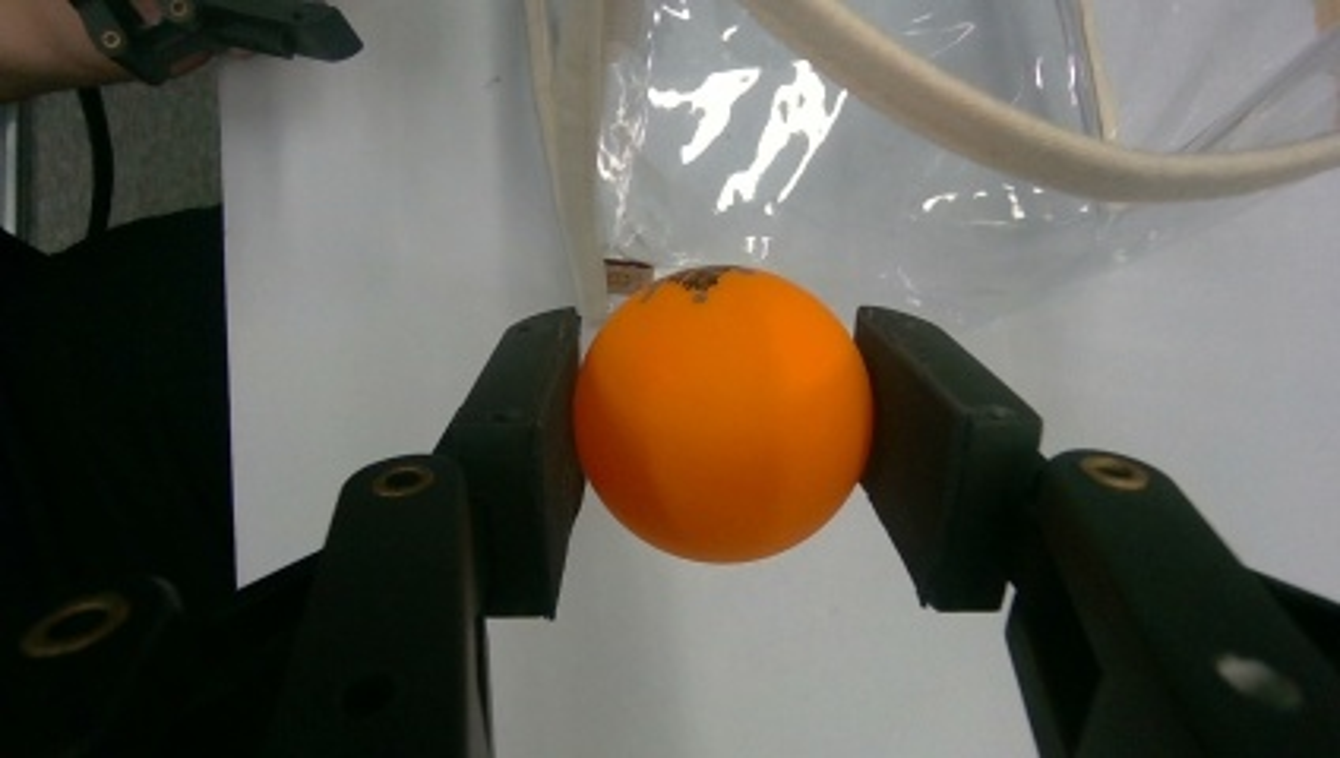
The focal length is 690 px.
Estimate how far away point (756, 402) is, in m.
0.09
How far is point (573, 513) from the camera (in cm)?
9.5
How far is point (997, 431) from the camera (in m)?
0.07
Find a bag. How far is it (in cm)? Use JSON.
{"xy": [820, 121], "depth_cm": 30.6}
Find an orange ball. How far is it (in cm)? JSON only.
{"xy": [722, 405], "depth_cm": 8.7}
